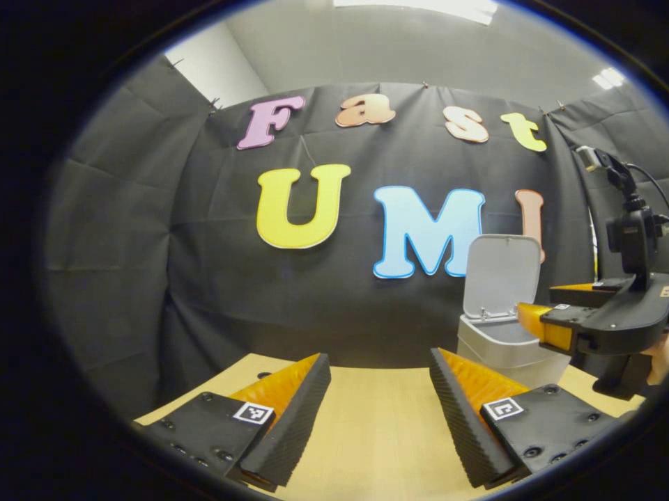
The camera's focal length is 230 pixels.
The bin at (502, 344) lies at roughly 9.8 in from the camera.
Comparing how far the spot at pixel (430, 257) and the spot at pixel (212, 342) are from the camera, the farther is the spot at pixel (212, 342).
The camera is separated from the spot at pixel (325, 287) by 30.2 in.
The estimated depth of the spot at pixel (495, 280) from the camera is 17.3 in.
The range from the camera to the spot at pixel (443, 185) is 29.5 in.
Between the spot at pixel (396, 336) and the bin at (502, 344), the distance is 19.4 in.
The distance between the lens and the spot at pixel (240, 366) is 26.8 in.
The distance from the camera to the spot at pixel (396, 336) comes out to 27.8 in.
